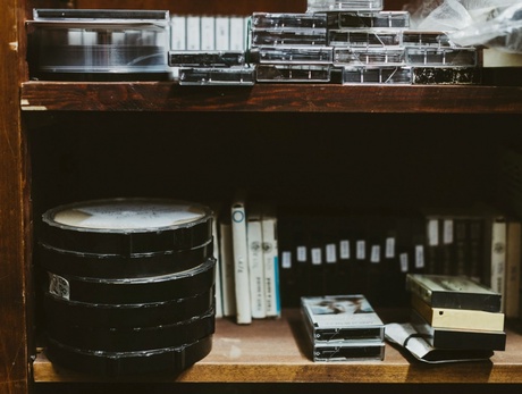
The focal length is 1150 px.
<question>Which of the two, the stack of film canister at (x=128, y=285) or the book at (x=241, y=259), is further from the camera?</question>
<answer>book</answer>
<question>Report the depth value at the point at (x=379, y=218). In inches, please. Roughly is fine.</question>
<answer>50</answer>
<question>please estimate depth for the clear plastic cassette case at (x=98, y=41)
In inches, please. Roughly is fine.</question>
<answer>43</answer>
